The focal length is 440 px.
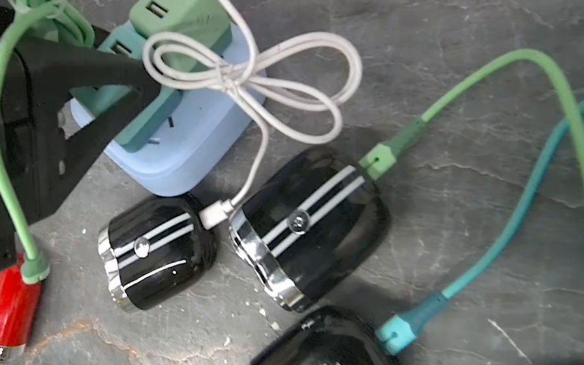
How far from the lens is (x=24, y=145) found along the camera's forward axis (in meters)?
0.125

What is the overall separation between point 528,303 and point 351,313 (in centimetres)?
6.8

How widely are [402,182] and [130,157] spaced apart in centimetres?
13.7

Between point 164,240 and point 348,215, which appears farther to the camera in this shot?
point 164,240

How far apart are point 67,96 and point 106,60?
0.073 feet

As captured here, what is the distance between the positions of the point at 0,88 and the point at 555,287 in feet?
0.720

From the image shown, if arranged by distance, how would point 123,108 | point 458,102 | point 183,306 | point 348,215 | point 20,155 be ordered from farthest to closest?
point 183,306, point 458,102, point 348,215, point 123,108, point 20,155

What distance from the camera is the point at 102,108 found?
17.0 centimetres

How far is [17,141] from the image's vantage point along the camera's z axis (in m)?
0.122

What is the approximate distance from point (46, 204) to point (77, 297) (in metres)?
0.170

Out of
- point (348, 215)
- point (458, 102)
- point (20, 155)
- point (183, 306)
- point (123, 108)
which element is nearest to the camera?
point (20, 155)

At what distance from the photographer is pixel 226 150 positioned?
0.779 feet

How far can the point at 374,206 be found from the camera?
208 mm

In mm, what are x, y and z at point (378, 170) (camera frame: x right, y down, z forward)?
(36, -6, 219)

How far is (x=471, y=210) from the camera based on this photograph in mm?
223

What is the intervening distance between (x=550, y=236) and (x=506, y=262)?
0.018 meters

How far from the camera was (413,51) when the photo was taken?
9.34 inches

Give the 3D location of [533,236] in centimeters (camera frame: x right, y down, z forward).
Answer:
(9.4, 2.0, 21.6)

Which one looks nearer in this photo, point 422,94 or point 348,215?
point 348,215

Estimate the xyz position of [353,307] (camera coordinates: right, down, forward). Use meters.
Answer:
(0.026, 0.057, 0.233)

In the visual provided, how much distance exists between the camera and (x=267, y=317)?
0.805 ft

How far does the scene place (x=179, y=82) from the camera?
0.603 ft
